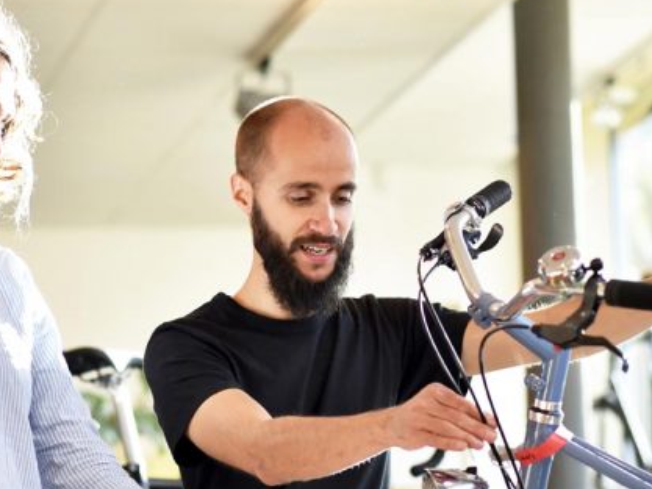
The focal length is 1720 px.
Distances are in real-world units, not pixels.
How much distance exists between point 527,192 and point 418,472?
2516mm

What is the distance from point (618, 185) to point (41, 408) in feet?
21.3

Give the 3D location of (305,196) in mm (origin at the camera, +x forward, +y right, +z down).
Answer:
(2377, -28, -67)

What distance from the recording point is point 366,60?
258 inches

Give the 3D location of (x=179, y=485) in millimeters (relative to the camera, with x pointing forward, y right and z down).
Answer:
(3923, -334, 547)

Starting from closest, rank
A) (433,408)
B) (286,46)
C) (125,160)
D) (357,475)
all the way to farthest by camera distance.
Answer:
(433,408) → (357,475) → (286,46) → (125,160)

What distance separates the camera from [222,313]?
7.85 feet

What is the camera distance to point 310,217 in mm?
2363

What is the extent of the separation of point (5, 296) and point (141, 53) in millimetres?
4385

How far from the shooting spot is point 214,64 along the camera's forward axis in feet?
21.4

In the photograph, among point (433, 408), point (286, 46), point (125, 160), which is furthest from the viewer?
point (125, 160)

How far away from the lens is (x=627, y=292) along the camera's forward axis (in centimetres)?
159

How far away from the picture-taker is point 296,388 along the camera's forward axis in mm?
2377

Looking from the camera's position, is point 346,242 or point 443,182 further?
point 443,182

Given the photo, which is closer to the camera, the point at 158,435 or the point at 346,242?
the point at 346,242

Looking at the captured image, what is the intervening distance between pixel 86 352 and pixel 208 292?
5735mm

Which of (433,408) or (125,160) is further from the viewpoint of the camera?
(125,160)

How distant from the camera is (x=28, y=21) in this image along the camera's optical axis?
5877 millimetres

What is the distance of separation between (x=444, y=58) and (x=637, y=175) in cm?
163

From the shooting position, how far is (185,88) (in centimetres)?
682

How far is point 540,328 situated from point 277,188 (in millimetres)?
680

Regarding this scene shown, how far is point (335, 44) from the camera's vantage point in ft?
20.7

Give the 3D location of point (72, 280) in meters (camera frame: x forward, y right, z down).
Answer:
(9.25, -1.35, 0.19)
